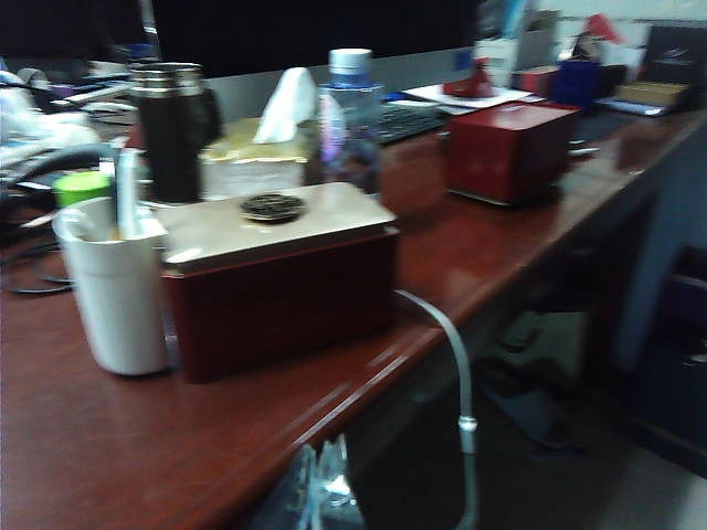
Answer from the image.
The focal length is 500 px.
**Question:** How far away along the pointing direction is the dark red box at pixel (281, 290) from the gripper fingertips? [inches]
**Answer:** Roughly 8 inches ahead of the tips.

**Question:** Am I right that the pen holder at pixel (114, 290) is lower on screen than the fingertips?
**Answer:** No.

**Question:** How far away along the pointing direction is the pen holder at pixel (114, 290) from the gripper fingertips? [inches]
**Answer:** Roughly 7 inches ahead of the tips.

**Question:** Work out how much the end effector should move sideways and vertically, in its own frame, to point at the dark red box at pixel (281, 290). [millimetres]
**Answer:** Go 46 millimetres left and 103 millimetres down.

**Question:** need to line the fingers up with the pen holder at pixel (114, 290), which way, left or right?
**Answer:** I'm going with left.

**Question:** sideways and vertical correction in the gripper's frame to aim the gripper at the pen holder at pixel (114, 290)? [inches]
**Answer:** It's 6 inches left and 4 inches down.

